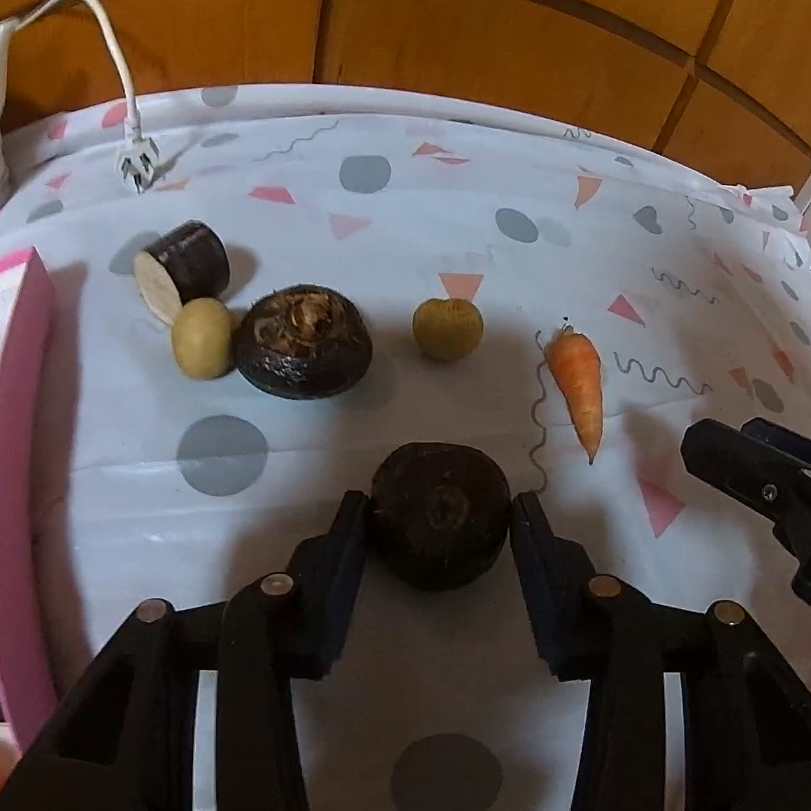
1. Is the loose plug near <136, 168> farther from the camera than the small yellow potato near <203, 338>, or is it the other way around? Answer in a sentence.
Between the loose plug near <136, 168> and the small yellow potato near <203, 338>, the one lying at greater depth is the loose plug.
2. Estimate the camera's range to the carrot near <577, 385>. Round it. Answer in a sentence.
Measured from the camera, the carrot near <577, 385> is 17 centimetres away.
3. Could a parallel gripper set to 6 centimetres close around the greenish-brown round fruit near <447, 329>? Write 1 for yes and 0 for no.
1
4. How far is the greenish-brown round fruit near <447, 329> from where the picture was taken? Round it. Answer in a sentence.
In this image, the depth of the greenish-brown round fruit near <447, 329> is roughly 16 centimetres.
